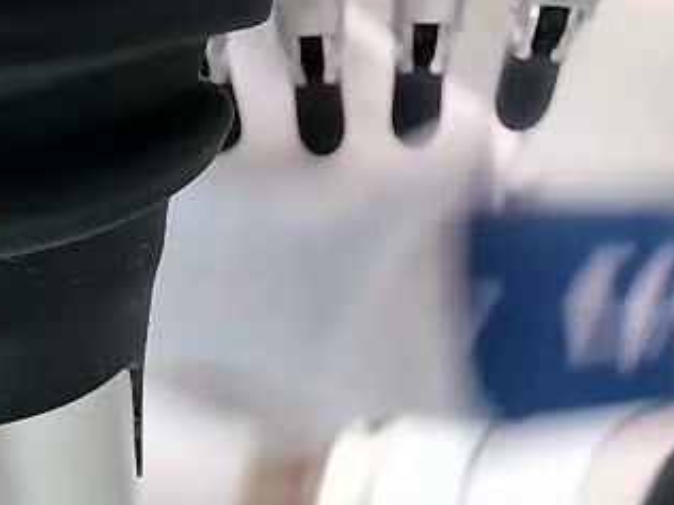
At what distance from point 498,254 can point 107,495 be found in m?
0.097

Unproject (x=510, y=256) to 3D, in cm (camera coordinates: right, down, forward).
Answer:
(3.8, 0.1, 14.6)

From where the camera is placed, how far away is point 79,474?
7.4cm

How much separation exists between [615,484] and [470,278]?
2.058 ft

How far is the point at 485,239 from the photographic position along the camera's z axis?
14.8 cm

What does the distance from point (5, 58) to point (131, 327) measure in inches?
1.31

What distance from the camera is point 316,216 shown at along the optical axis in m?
0.149

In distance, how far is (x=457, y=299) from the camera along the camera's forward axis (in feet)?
0.487

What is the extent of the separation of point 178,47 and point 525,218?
0.345 ft

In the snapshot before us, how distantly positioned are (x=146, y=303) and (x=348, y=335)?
0.279 ft

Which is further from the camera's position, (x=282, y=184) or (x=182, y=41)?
(x=282, y=184)

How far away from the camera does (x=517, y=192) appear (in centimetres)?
15.0

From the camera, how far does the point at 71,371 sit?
0.065 m

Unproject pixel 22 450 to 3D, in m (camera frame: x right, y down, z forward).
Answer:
(-0.032, 0.020, 0.067)

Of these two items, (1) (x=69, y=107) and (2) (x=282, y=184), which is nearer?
(1) (x=69, y=107)

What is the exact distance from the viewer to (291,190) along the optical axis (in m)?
0.148

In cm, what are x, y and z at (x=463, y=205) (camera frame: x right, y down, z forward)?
(2.8, -1.0, 14.9)

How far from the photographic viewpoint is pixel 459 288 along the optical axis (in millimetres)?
148

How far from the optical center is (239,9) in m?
0.068

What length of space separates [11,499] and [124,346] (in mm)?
22
